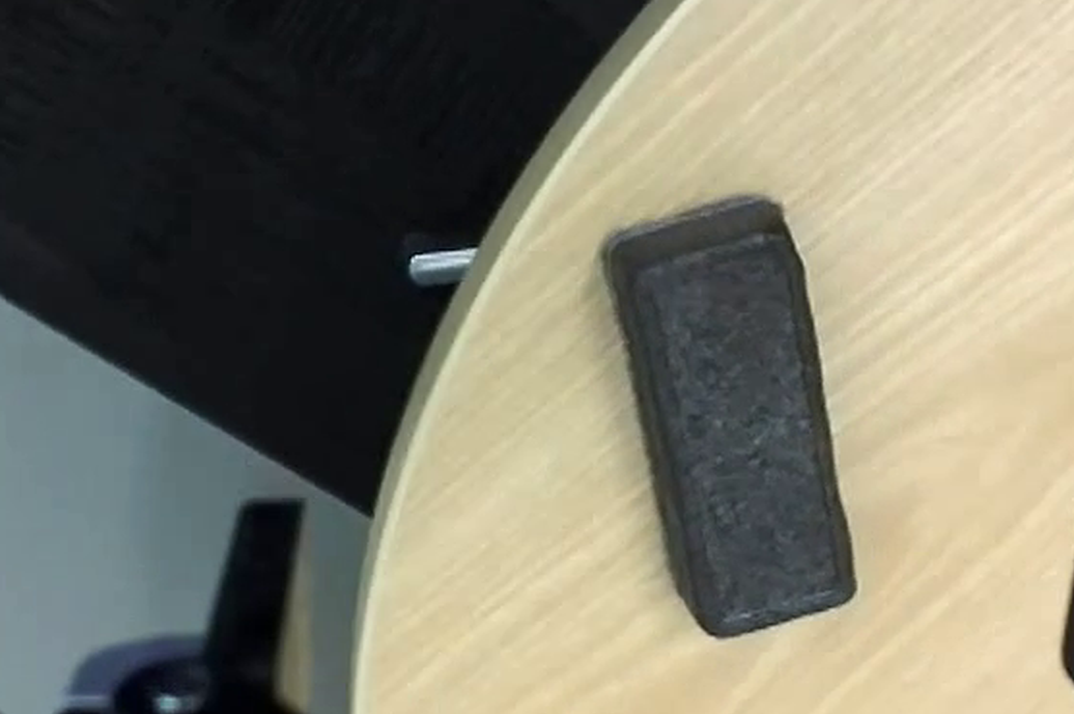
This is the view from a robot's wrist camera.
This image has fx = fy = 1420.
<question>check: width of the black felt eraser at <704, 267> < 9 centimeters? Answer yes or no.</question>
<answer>Yes.</answer>
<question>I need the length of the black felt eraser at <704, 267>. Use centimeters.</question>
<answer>Roughly 12.7 centimeters.</answer>
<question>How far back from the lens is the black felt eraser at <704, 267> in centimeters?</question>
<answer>Roughly 38.1 centimeters.</answer>
